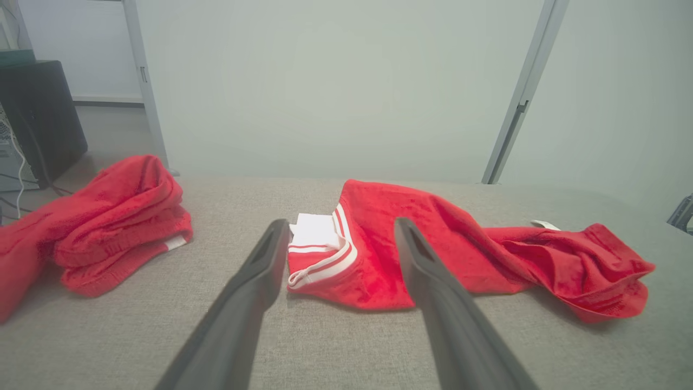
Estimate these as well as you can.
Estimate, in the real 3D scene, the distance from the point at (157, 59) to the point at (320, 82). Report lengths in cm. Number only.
39.4
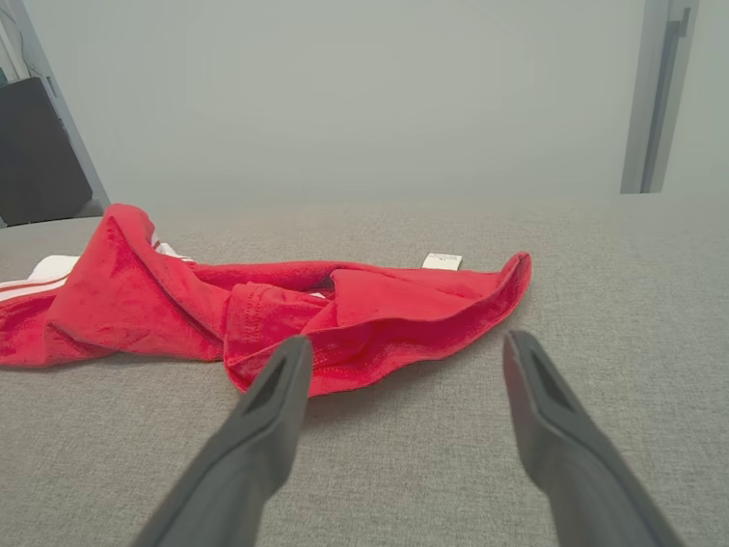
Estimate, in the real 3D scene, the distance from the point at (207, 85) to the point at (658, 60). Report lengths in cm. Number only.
69.9
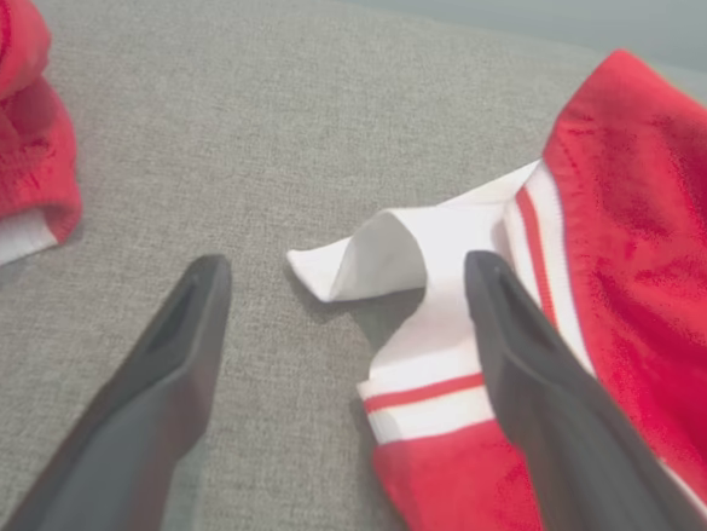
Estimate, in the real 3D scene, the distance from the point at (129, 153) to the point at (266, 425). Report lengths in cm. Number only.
11.2
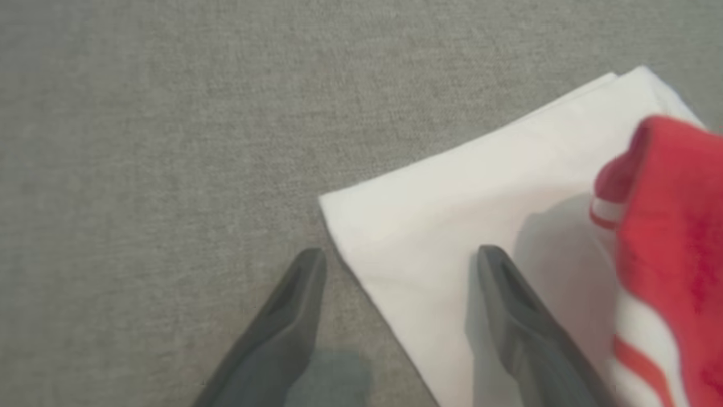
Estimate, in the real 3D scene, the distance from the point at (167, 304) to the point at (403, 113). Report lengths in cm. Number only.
7.7
